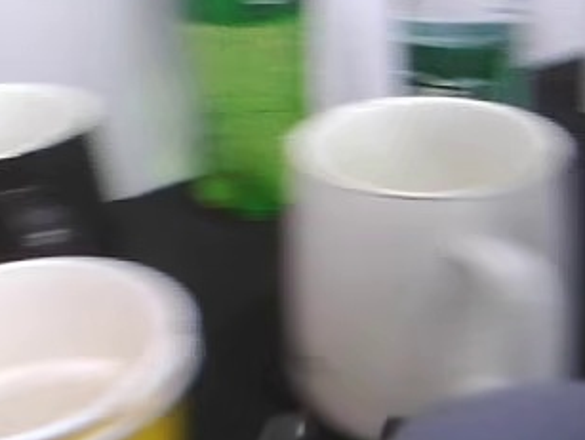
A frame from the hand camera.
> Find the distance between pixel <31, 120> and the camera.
34.8 cm
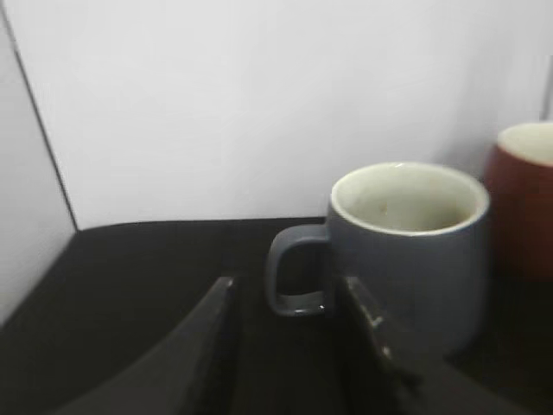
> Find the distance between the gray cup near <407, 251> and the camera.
18.9 cm
